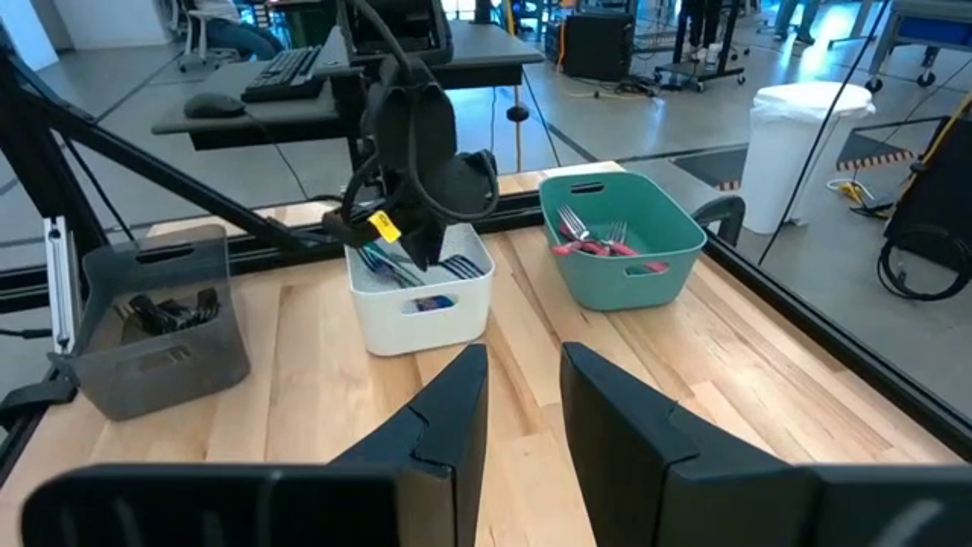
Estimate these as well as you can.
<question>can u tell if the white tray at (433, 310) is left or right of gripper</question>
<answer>The white tray at (433, 310)? left.</answer>
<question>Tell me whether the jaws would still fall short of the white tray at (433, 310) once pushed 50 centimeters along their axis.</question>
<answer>No</answer>
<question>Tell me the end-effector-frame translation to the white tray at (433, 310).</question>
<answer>Shift 5.5 centimeters left, 13.1 centimeters down and 31.3 centimeters forward.</answer>
